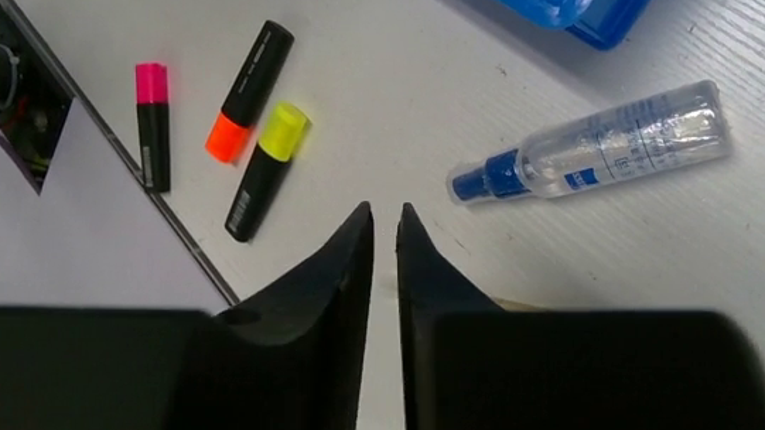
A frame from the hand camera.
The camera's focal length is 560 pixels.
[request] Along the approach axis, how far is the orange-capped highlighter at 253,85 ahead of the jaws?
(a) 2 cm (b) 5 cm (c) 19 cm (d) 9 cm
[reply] c
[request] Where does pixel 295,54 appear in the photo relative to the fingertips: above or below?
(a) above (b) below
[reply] a
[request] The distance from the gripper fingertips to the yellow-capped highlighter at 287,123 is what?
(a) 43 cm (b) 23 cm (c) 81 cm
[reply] b
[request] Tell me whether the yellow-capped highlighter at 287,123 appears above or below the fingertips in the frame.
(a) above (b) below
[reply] a
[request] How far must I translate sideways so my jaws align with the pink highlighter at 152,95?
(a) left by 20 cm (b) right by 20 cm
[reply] a
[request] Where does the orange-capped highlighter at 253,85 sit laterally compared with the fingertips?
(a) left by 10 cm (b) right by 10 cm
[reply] a
